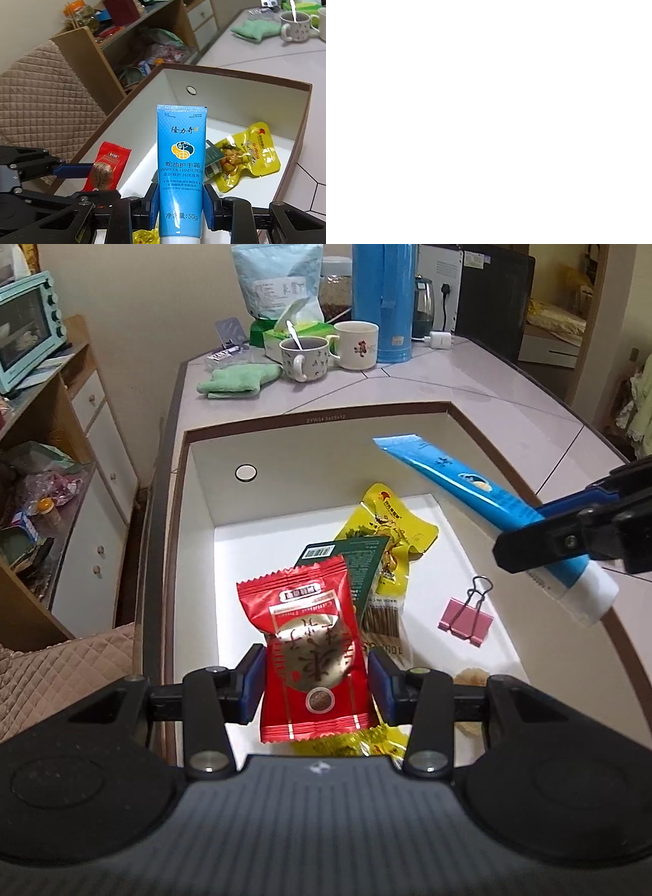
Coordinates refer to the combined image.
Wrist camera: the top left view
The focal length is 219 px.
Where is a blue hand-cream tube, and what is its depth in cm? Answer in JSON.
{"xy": [182, 164], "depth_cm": 11.9}
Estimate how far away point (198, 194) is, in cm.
11.6
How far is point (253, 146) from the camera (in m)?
0.312
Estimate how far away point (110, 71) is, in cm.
79.6
